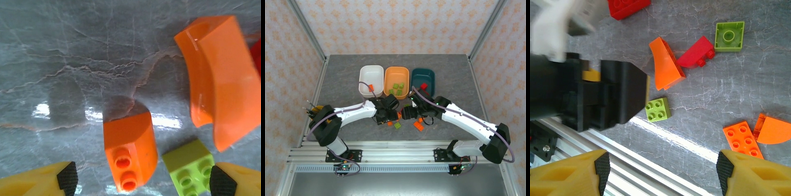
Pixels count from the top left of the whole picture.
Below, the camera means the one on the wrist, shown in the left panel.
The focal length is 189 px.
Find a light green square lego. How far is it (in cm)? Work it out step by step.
Pixel: (189, 169)
Edge pixels: (182, 145), (203, 192)
Size in the image = √((203 - 182)² + (192 - 145)²) = 51 px
True size ≈ 3.6 cm
Depth = focal length × true size / size in the image = 189 × 3.6 / 51 = 13.3 cm
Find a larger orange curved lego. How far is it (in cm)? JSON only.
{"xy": [225, 81], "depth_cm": 9.2}
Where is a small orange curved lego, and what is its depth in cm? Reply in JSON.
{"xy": [130, 151], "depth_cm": 9.9}
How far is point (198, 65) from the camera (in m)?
0.10
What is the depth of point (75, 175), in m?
0.09
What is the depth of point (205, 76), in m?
0.10
